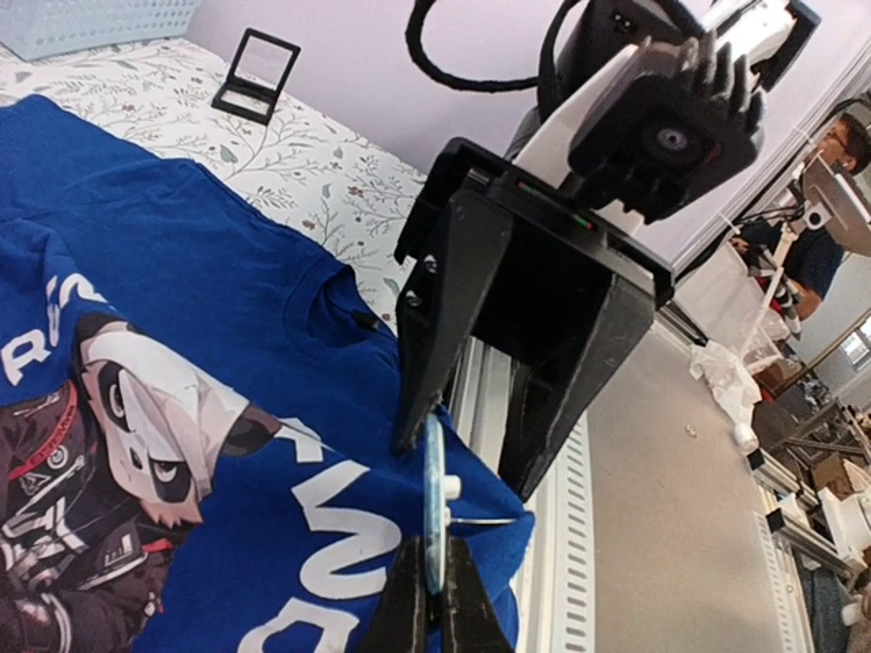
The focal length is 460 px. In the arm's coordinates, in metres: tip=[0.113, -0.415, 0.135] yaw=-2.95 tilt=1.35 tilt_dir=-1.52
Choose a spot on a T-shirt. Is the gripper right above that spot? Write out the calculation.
T-shirt: pixel (282, 570)
Spot straight below the gripper: (279, 628)
Offset right in the image ≈ -0.022 m
Offset up in the image ≈ 0.004 m
Image right, in the arm's axes = (cos(yaw), sin(yaw)) = (cos(-2.95), sin(-2.95)) = (-0.982, -0.190)
Image up, in the arm's axes = (-sin(yaw), cos(yaw)) = (0.190, -0.982)
Move = offset right × image right + offset up × image up = -0.022 × (-0.982, -0.190) + 0.004 × (0.190, -0.982) = (0.022, 0.000) m
Goal = tip + move = (0.113, -0.415) + (0.022, 0.000) = (0.135, -0.415) m
Distance to move = √(0.022² + 0.000²) = 0.022 m
Lined up (within 0.02 m)? 0.022 ≥ 0.02, so no
